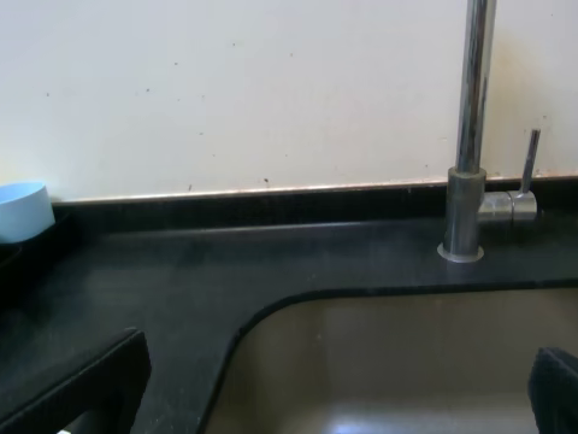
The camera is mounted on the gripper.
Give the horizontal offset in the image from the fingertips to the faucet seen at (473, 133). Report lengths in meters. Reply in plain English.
Something like 0.120 m right.
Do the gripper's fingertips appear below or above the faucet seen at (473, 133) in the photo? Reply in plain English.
In the photo, the gripper's fingertips are below the faucet seen at (473, 133).
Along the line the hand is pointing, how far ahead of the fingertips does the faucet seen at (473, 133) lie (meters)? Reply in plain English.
Looks like 0.294 m.
